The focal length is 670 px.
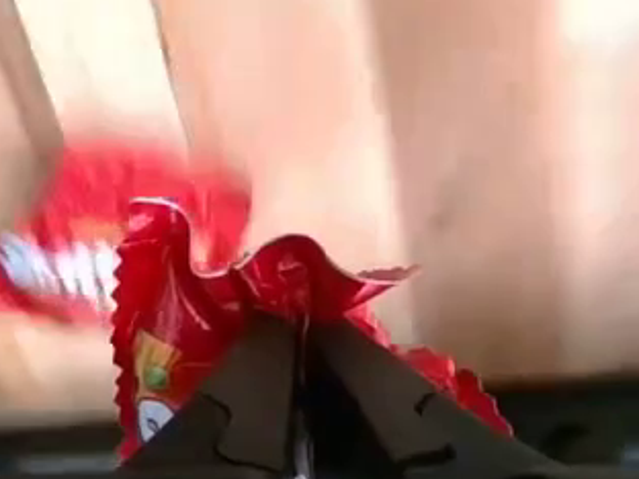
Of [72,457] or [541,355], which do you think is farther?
[72,457]

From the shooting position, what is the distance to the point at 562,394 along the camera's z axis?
0.20 m

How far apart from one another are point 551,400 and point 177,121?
0.437 feet

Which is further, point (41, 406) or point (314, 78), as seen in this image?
point (41, 406)

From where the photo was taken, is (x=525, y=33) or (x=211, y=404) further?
(x=525, y=33)

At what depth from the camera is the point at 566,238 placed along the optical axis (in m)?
0.18

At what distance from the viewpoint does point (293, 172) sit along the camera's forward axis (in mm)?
177

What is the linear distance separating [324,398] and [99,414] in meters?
0.17

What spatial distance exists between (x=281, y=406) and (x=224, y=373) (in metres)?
0.01

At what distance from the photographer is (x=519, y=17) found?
0.16 metres

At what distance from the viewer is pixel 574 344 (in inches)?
7.86

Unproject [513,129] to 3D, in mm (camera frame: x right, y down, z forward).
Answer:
(47, -27, 169)

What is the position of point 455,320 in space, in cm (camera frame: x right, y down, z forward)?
(3.8, 2.3, 19.8)

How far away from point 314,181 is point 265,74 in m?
0.03

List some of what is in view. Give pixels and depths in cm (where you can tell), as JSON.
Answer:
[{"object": "wooden tabletop", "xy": [494, 99], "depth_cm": 16.5}, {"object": "red packet", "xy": [189, 314]}]

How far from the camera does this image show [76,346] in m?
0.21

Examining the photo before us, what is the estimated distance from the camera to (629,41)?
0.16 m

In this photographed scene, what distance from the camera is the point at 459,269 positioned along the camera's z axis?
0.19 meters
